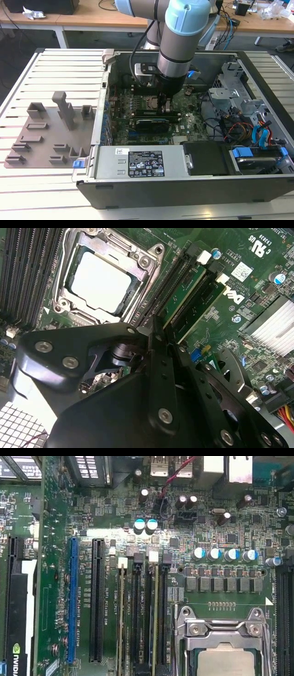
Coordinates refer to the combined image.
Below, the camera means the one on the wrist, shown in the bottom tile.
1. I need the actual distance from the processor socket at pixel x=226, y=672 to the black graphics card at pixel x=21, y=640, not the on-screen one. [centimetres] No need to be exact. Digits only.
14
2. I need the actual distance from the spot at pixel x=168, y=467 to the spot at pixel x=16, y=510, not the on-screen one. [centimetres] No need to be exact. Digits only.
12
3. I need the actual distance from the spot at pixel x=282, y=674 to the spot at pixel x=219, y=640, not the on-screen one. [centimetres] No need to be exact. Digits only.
6
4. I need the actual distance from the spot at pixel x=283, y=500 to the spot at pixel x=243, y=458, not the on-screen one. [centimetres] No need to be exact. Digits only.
6
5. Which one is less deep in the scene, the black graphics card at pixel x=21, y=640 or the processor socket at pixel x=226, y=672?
black graphics card
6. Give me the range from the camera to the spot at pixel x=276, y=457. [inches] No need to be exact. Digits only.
7
